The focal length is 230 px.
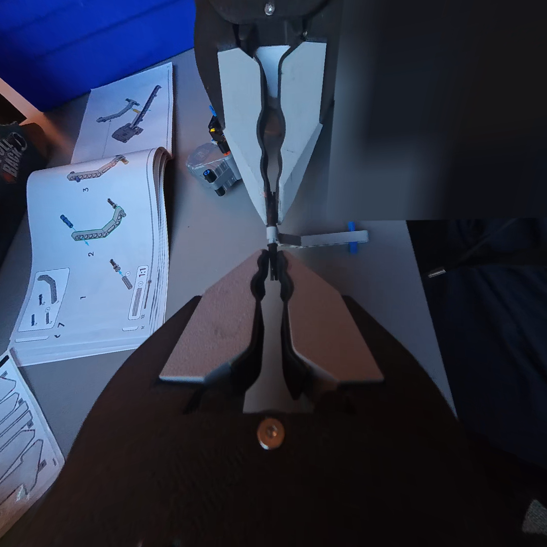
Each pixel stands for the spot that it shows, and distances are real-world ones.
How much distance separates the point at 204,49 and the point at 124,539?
200 millimetres

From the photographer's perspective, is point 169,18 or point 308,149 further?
point 169,18

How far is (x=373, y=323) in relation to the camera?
83 millimetres

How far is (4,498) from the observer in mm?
145

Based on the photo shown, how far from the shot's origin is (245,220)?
203 mm

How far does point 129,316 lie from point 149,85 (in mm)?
324

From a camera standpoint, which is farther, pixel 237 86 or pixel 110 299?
pixel 110 299

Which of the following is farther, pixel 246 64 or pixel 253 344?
pixel 246 64

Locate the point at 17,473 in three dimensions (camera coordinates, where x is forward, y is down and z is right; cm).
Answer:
(14.9, 13.0, -16.6)

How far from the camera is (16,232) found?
0.241 meters

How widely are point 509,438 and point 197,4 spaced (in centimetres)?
41.1

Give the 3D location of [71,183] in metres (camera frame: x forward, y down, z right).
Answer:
(0.213, -0.083, -0.187)

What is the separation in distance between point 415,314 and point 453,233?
4.70 inches

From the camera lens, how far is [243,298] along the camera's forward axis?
0.094 m

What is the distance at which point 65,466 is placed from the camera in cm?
4.8

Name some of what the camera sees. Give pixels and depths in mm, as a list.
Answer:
- grey beam [331,238]: 175 mm
- blue pin [353,248]: 171 mm
- light grey bush [271,233]: 150 mm
- open instruction booklet [97,245]: 208 mm
- grey motor block [210,168]: 194 mm

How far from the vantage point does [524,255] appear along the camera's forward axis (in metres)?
0.165

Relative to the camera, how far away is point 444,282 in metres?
0.218
